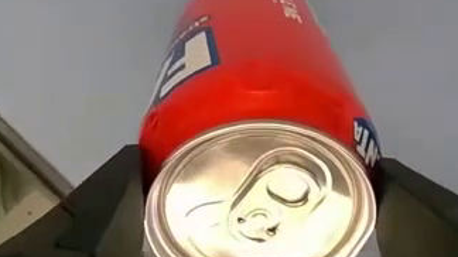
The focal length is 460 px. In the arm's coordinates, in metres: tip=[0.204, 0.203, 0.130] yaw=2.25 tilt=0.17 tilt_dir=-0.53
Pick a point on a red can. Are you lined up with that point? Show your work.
Red can: pixel (252, 127)
Where the gripper would land: (265, 177)
Gap right in the image ≈ -0.002 m
Gap up in the image ≈ 0.022 m
Image right, in the arm's axes = (cos(yaw), sin(yaw)) = (cos(2.25), sin(2.25)) = (-0.628, 0.778)
Image up, in the arm's axes = (-sin(yaw), cos(yaw)) = (-0.778, -0.628)
Move = gap right × image right + gap up × image up = -0.002 × (-0.628, 0.778) + 0.022 × (-0.778, -0.628) = (-0.016, -0.015) m
New position = tip + move = (0.204, 0.203) + (-0.016, -0.015) = (0.188, 0.188) m
Distance to move = √((-0.016)² + (-0.015)²) = 0.022 m
Lined up (within 0.02 m)? 0.022 ≥ 0.02, so no
